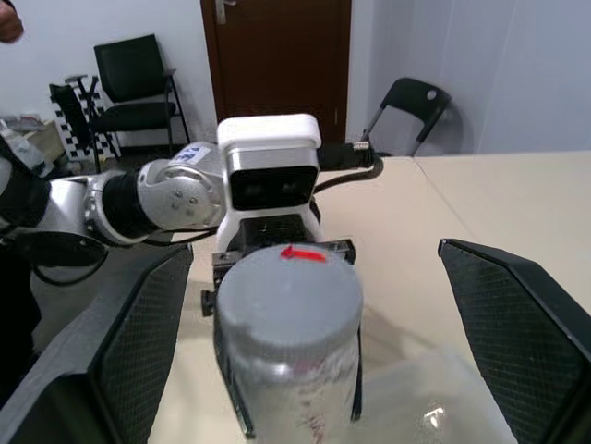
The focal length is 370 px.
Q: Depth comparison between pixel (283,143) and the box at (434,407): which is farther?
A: The box at (434,407).
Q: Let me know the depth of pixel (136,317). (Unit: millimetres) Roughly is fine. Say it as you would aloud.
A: Sixty-seven millimetres.
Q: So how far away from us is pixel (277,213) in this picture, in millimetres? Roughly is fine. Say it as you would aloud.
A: One hundred ninety millimetres.
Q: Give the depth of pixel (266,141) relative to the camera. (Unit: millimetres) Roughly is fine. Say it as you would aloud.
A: One hundred fifty-six millimetres.
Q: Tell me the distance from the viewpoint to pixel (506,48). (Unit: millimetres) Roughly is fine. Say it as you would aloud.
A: Nine hundred thirty millimetres.
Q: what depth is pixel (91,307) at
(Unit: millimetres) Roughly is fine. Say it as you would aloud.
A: Sixty-six millimetres.
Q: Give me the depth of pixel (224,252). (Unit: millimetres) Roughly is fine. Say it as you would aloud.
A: One hundred ninety-nine millimetres.
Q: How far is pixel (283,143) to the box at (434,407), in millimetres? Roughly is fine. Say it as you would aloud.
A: Two hundred forty-five millimetres.
